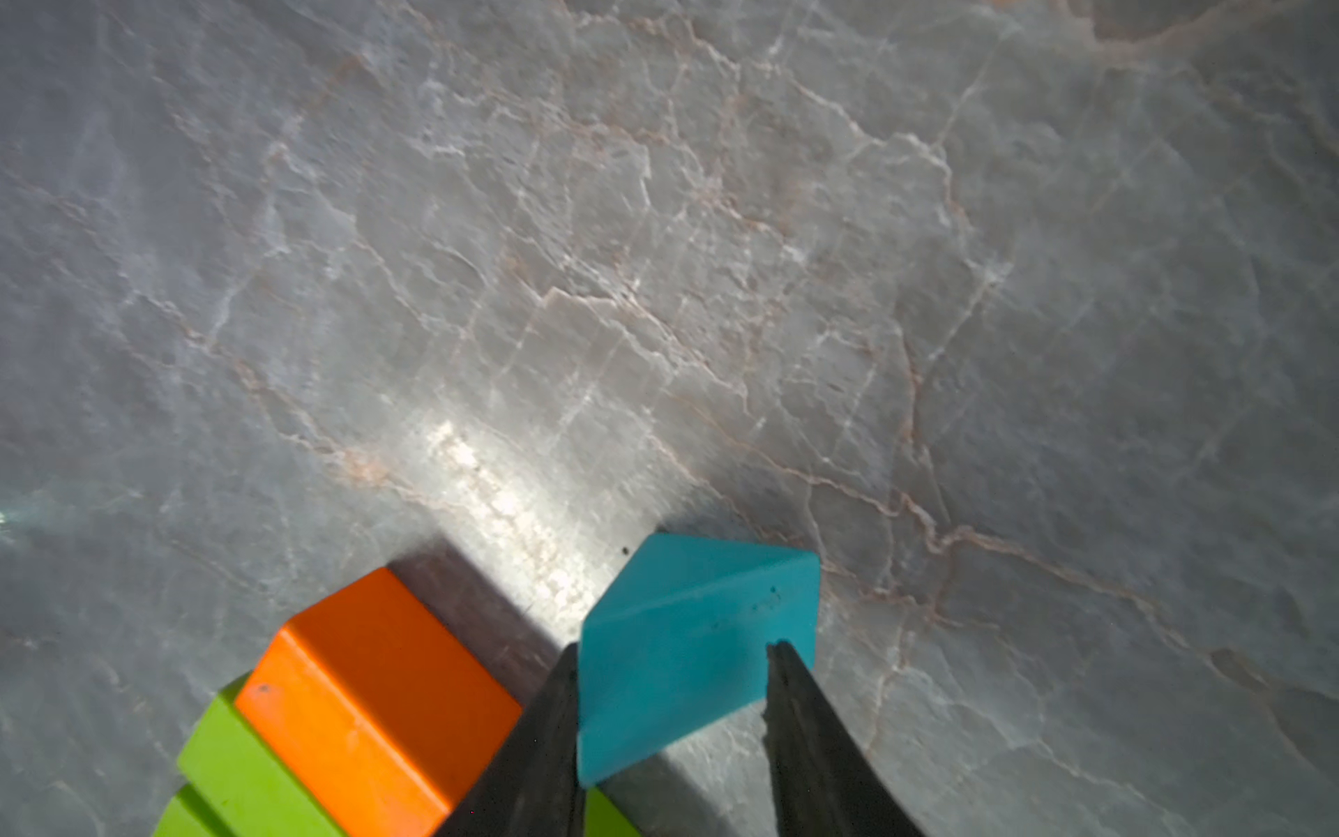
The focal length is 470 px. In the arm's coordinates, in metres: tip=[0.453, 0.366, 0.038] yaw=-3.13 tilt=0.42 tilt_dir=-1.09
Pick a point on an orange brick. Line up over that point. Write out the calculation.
Orange brick: pixel (370, 689)
Spot straight below the gripper: (675, 674)
Error right in the picture ≈ -0.073 m
Error up in the picture ≈ -0.013 m
Picture right, in the arm's axes = (cos(yaw), sin(yaw)) = (cos(-3.13), sin(-3.13)) = (-1.000, -0.012)
Picture up, in the arm's axes = (-sin(yaw), cos(yaw)) = (0.012, -1.000)
Move = error right × picture right + error up × picture up = -0.073 × (-1.000, -0.012) + (-0.013) × (0.012, -1.000) = (0.073, 0.014) m
New position = tip + move = (0.453, 0.366) + (0.073, 0.014) = (0.526, 0.380) m
Distance to move = √(0.073² + 0.014²) = 0.074 m
Lined up already (within 0.02 m)? 0.074 ≥ 0.02, so no
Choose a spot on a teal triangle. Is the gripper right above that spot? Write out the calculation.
Teal triangle: pixel (696, 602)
Spot straight below the gripper: (675, 674)
Error right in the picture ≈ 0.004 m
Error up in the picture ≈ 0.017 m
Picture right, in the arm's axes = (cos(yaw), sin(yaw)) = (cos(-3.13), sin(-3.13)) = (-1.000, -0.012)
Picture up, in the arm's axes = (-sin(yaw), cos(yaw)) = (0.012, -1.000)
Move = error right × picture right + error up × picture up = 0.004 × (-1.000, -0.012) + 0.017 × (0.012, -1.000) = (-0.004, -0.017) m
New position = tip + move = (0.453, 0.366) + (-0.004, -0.017) = (0.449, 0.349) m
Distance to move = √((-0.004)² + (-0.017)²) = 0.017 m
Lined up (within 0.02 m)? 0.017 < 0.02, so yes
